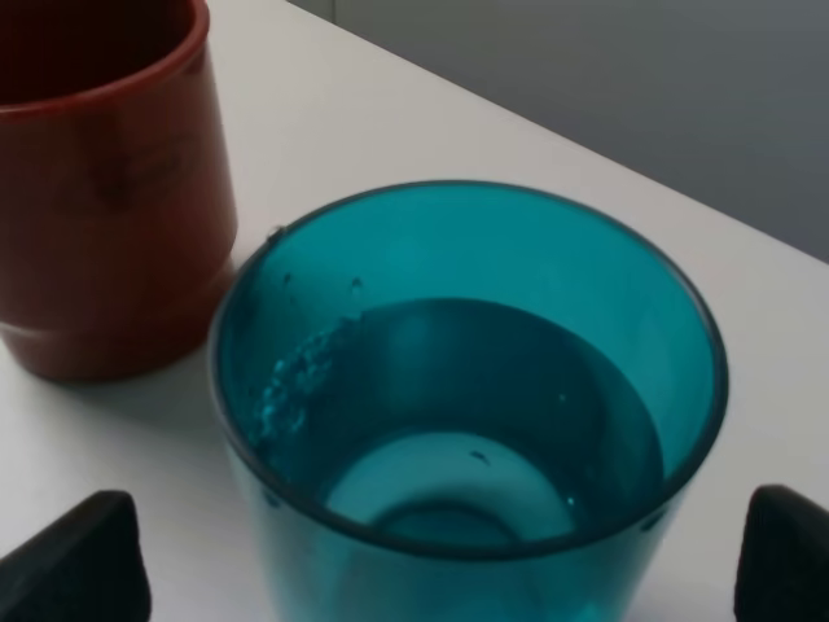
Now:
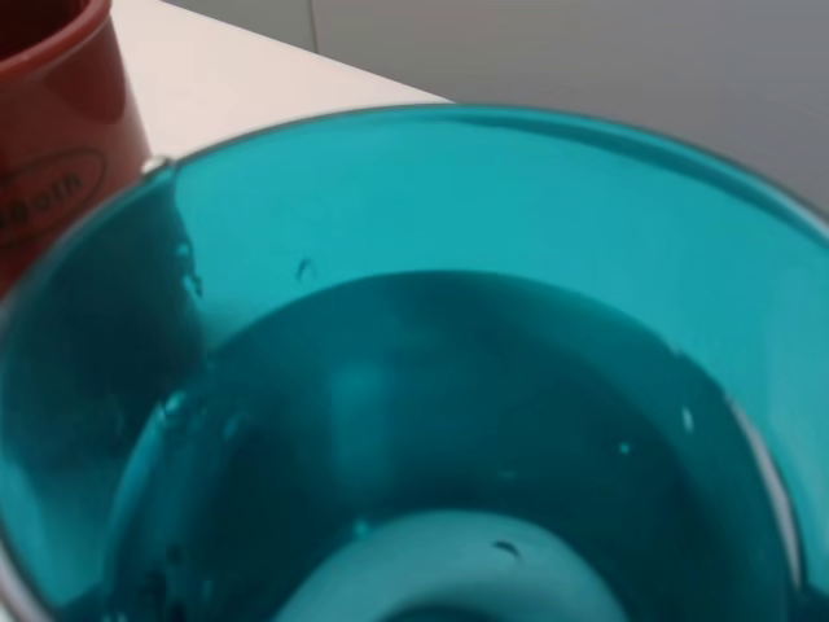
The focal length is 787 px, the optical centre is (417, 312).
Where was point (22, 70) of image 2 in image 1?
[153, 81]
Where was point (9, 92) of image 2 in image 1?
[143, 97]
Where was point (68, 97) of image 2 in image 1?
[179, 99]
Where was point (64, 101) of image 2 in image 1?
[176, 102]
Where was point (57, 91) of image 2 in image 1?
[173, 95]
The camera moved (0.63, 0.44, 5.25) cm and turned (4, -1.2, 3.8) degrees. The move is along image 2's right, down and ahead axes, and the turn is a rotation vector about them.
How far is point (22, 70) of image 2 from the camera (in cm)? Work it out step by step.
Match in image 1: (153, 81)
Lens distortion: small
With the camera's turn undone = (153, 81) rotated by (-4, 1.2, -3.8) degrees = (163, 158)
Disparity in x = 163 - 22 = 141 px
Pixels from centre = 163 - 417 = -254 px
Depth = (focal length * move right - pixels from centre * move ahead) / disparity = (787 * 0.63 - (-254) * 5.25) / 141 = (495.81 - (-1333.5)) / 141 = 1829.31 / 141 = 13.0 cm
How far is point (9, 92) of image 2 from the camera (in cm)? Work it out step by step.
Match in image 1: (143, 97)
Lens distortion: small
With the camera's turn undone = (143, 97) rotated by (-4, 1.2, -3.8) degrees = (154, 174)
Disparity in x = 154 - 9 = 145 px
Pixels from centre = 154 - 417 = -263 px
Depth = (focal length * move right - pixels from centre * move ahead) / disparity = (787 * 0.63 - (-263) * 5.25) / 145 = (495.81 - (-1380.75)) / 145 = 1876.56 / 145 = 12.9 cm
